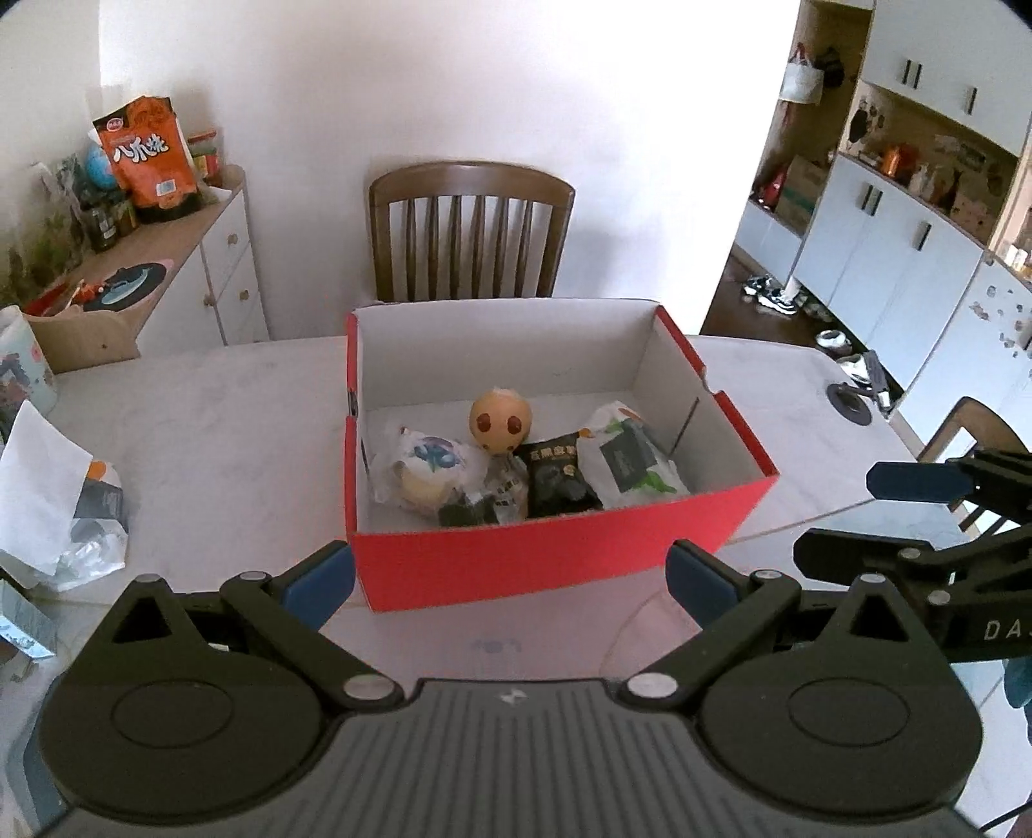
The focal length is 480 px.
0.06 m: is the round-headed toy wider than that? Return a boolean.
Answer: False
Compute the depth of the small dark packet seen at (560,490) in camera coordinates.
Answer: About 0.343 m.
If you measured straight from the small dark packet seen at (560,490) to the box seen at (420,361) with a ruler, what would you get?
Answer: About 0.168 m.
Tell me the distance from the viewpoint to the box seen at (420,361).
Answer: About 0.413 m.
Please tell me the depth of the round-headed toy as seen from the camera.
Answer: About 0.342 m.
